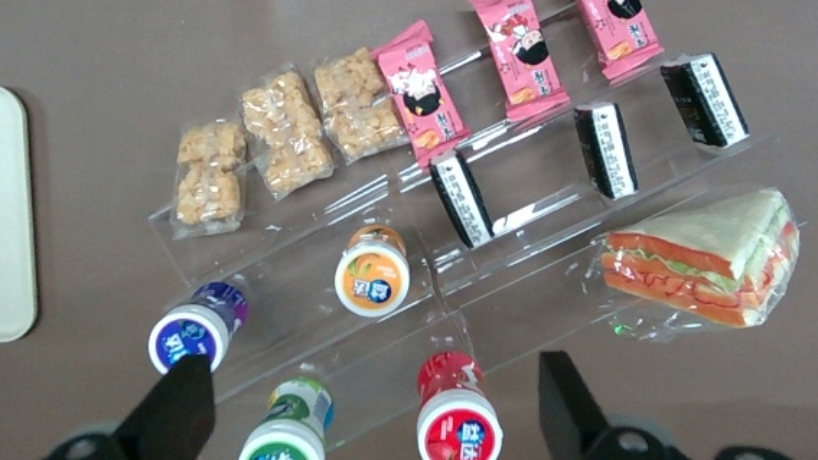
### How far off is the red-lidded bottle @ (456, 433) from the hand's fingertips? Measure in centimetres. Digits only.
23.7

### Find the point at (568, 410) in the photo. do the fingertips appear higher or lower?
higher

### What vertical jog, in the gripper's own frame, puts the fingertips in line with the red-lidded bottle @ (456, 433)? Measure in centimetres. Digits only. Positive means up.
-14.4

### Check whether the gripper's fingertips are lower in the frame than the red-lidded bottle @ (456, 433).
no

